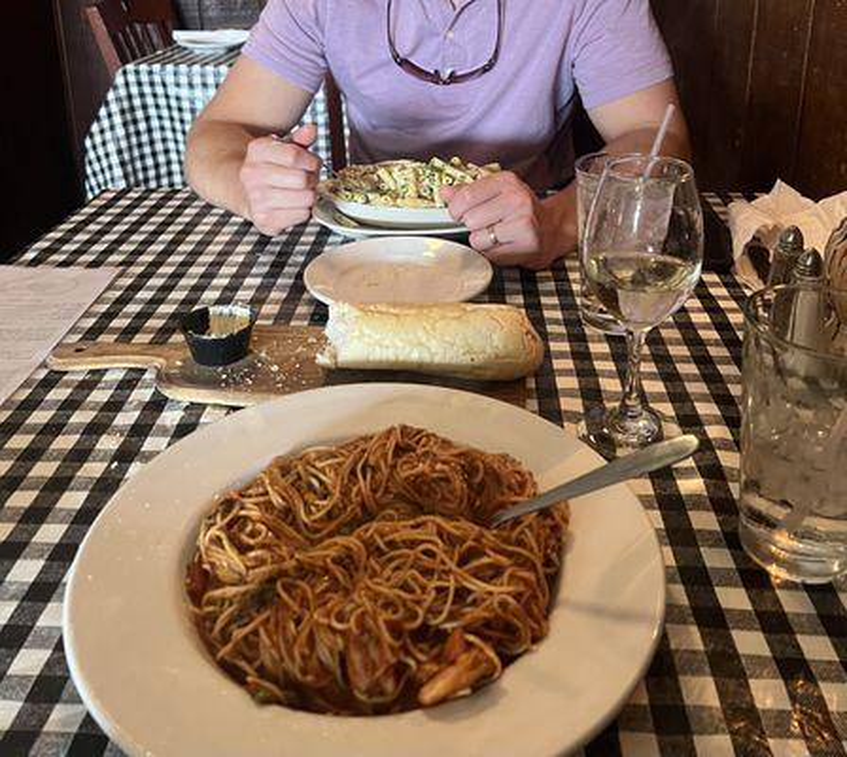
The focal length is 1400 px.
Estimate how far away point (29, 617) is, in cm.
85.8
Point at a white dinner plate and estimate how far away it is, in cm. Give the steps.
Position in the image: (397, 271)
Edge pixels: (303, 273), (490, 269)
Span in pixels = sqrt((490 - 303)^2 + (273 - 269)^2) = 187 px
True span ≈ 16.9 cm
Distance = focal length * true span / span in pixels = 1400 * 16.9 / 187 = 126.5 cm
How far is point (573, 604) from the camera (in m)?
0.81
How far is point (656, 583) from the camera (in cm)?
81.0
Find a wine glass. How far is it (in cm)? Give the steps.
Position in the image: (639, 277)
Edge pixels: (621, 451), (651, 159)
Span in pixels = sqrt((651 - 621)^2 + (451 - 159)^2) = 294 px
True span ≈ 21.1 cm
Distance = focal length * true span / span in pixels = 1400 * 21.1 / 294 = 100.5 cm
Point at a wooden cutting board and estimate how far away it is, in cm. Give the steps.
Position in the image: (252, 371)
Edge pixels: (48, 360), (524, 383)
Span in pixels = sqrt((524 - 48)^2 + (383 - 360)^2) = 477 px
True span ≈ 37.3 cm
Distance = focal length * true span / span in pixels = 1400 * 37.3 / 477 = 109.5 cm
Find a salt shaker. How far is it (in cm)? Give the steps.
Position in the image: (806, 301)
Edge pixels: (804, 345), (810, 248)
Span in pixels = sqrt((810 - 804)^2 + (345 - 248)^2) = 97 px
True span ≈ 6.3 cm
Distance = focal length * true span / span in pixels = 1400 * 6.3 / 97 = 90.9 cm
